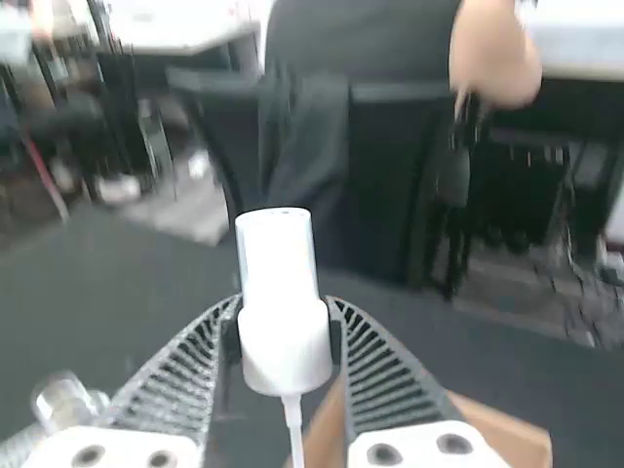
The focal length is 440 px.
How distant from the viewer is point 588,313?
4.077ft

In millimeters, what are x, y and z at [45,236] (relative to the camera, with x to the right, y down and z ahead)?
(-352, 3, 563)

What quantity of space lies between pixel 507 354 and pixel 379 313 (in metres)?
0.12

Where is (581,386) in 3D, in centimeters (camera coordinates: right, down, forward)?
(21.7, 12.7, 36.7)

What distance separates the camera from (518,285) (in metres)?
1.34

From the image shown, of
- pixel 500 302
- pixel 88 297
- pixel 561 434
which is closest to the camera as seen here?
pixel 561 434

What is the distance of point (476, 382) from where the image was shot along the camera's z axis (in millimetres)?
376

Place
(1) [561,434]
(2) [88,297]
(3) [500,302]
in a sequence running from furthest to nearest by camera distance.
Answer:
(3) [500,302] > (2) [88,297] > (1) [561,434]

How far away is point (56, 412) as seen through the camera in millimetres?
366

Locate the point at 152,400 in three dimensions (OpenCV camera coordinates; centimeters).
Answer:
(-3.3, 3.3, 8.7)

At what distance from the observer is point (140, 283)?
490 millimetres

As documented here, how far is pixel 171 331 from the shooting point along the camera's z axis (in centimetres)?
43.5

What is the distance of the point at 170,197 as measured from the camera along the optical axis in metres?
1.91

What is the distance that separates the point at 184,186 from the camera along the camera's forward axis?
1.97 meters

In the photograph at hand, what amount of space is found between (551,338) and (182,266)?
1.273 feet

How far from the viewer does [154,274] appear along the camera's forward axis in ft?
1.64

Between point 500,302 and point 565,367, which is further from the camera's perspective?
point 500,302

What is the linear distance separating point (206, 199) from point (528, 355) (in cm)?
164.9

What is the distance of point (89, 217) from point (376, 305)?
1.328 feet

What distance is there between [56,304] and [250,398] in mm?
252

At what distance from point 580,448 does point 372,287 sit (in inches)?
8.73

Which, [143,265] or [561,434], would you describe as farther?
[143,265]

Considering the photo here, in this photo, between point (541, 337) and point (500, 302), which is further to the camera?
point (500, 302)
